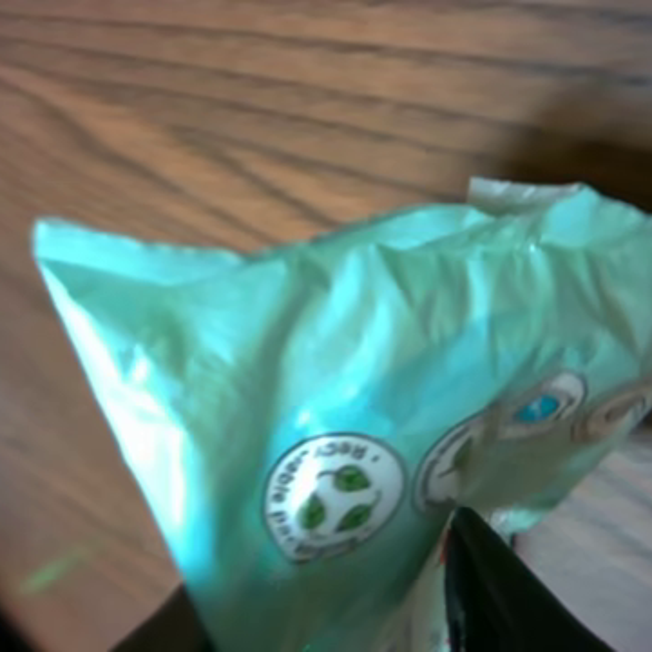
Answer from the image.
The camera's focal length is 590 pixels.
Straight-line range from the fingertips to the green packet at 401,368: 5 centimetres.
